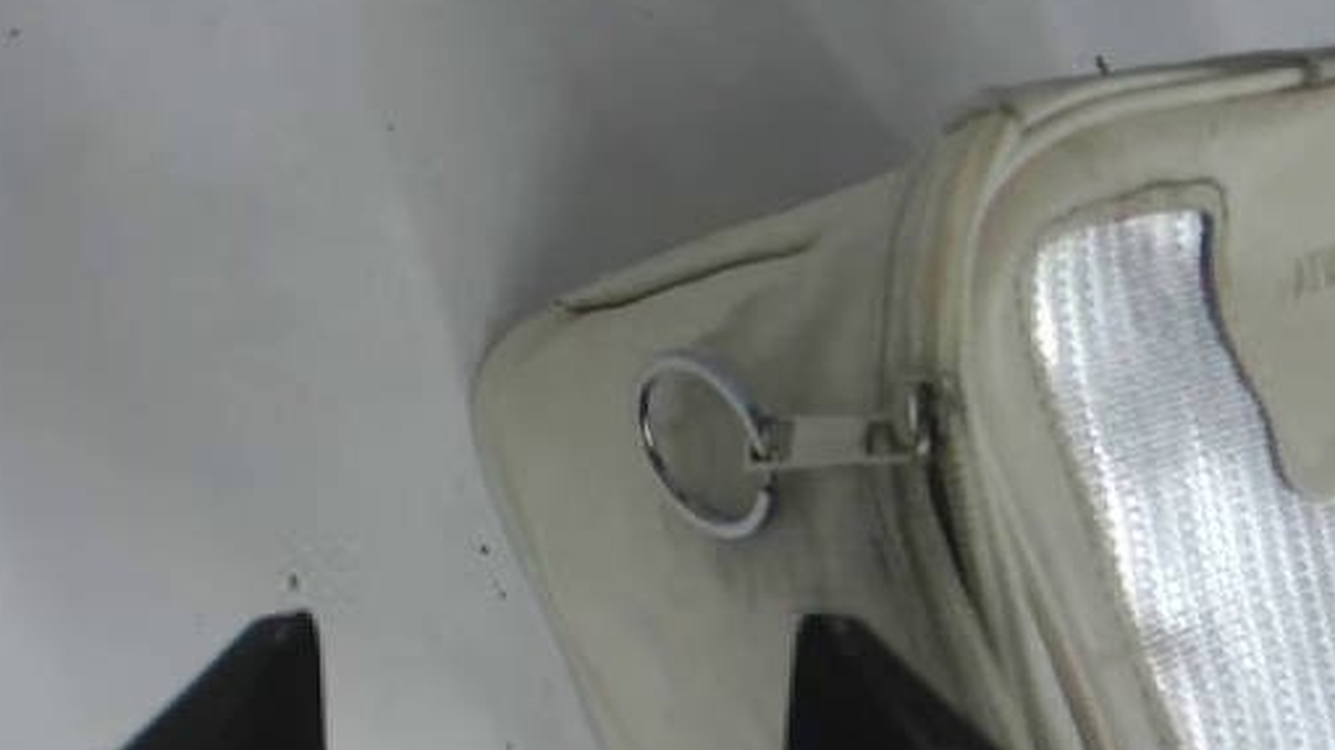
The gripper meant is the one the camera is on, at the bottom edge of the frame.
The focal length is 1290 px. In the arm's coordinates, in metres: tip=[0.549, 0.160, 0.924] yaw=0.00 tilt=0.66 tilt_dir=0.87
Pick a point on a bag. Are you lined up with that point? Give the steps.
Bag: pixel (1013, 405)
Where the gripper would land, going straight down: (192, 619)
Gap right in the picture ≈ 0.074 m
Gap up in the picture ≈ 0.036 m
Picture right, in the arm's axes = (cos(yaw), sin(yaw)) = (cos(0.00), sin(0.00)) = (1.000, 0.000)
Picture up, in the arm's axes = (-sin(yaw), cos(yaw)) = (0.000, 1.000)
Move = gap right × picture right + gap up × picture up = 0.074 × (1.000, 0.000) + 0.036 × (0.000, 1.000) = (0.074, 0.036) m
New position = tip + move = (0.549, 0.160) + (0.074, 0.036) = (0.623, 0.196) m
Length of the move = √(0.074² + 0.036²) = 0.082 m
Lined up (within 0.02 m)? 0.082 ≥ 0.02, so no
